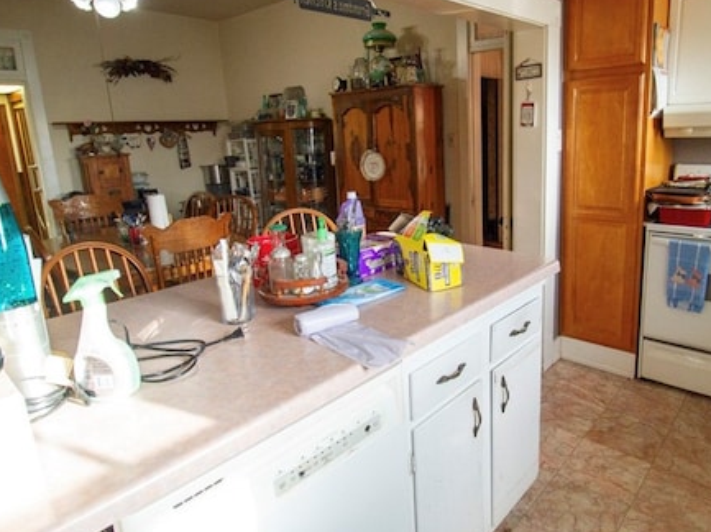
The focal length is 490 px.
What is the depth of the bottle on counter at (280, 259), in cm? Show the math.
Endpoints: (276, 224), (279, 294)
True span ≈ 20.9 cm
Span in the image = √((279 − 276)² + (294 − 224)²) = 70 px
Depth = focal length × true span ÷ span in the image = 490 × 20.9 ÷ 70 = 146.3 cm
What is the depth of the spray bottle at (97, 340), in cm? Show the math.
Endpoints: (86, 274), (111, 398)
True span ≈ 24.7 cm
Span in the image = √((111 − 86)² + (398 − 274)²) = 126 px
Depth = focal length × true span ÷ span in the image = 490 × 24.7 ÷ 126 = 96.1 cm
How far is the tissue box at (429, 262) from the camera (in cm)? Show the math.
Endpoints: (401, 262), (464, 262)
True span ≈ 19.6 cm
Span in the image = 464 − 401 = 63 px
Depth = focal length × true span ÷ span in the image = 490 × 19.6 ÷ 63 = 152.4 cm
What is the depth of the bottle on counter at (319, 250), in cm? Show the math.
Endpoints: (319, 221), (326, 288)
True span ≈ 20.3 cm
Span in the image = √((326 − 319)² + (288 − 221)²) = 67 px
Depth = focal length × true span ÷ span in the image = 490 × 20.3 ÷ 67 = 148.5 cm
